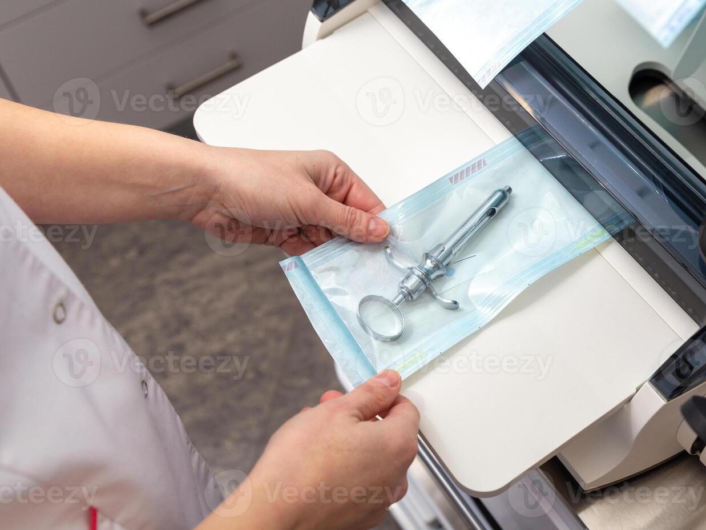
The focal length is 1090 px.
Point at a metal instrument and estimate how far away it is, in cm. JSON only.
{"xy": [426, 272], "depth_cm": 75.3}
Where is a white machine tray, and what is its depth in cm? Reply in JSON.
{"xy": [540, 329], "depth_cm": 75.3}
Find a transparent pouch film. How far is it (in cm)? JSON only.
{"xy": [467, 274], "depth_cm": 76.8}
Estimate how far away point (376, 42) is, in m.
0.893
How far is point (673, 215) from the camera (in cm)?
74.7
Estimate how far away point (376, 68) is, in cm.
87.8
